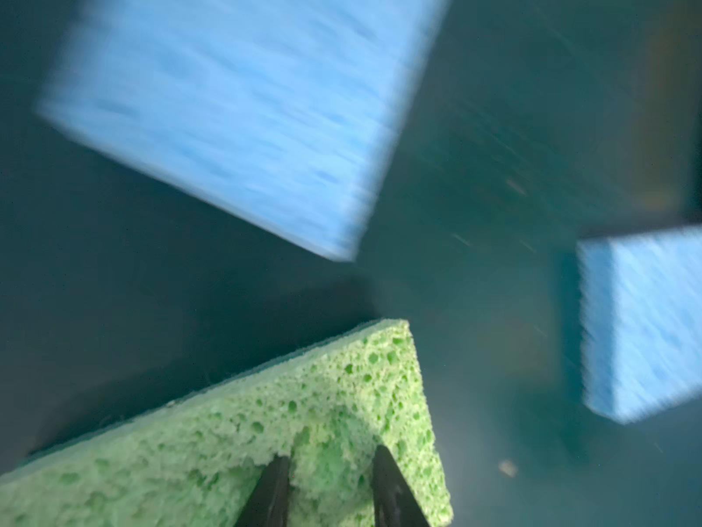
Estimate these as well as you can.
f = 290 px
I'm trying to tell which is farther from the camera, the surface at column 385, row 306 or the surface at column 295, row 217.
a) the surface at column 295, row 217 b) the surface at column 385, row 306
b
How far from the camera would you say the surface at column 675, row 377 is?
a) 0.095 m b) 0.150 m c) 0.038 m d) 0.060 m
b
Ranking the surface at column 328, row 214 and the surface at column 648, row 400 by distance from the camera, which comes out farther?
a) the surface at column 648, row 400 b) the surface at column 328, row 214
a
